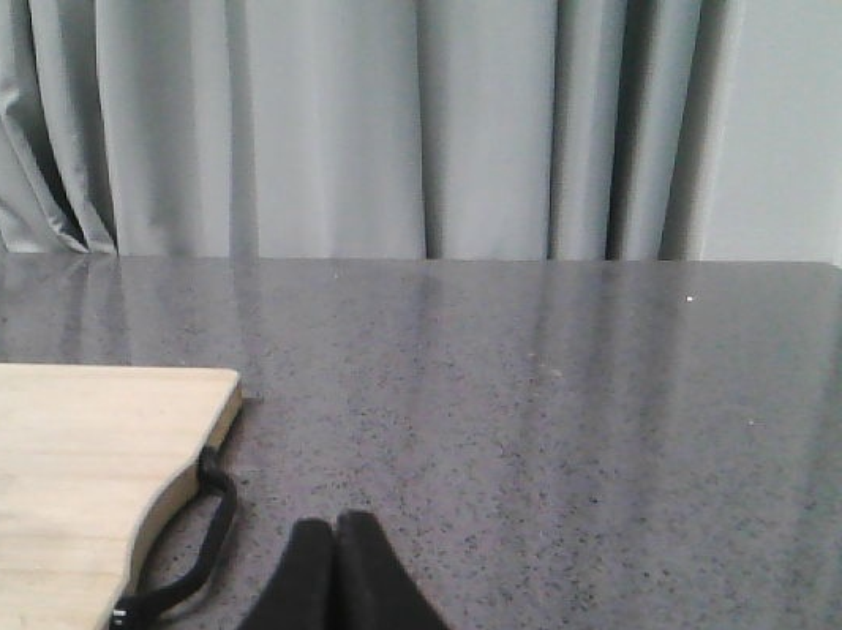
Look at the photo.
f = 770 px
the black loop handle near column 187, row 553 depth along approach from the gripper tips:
14.8 cm
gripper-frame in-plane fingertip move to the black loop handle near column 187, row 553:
5.6 cm to the left / 9.7 cm down
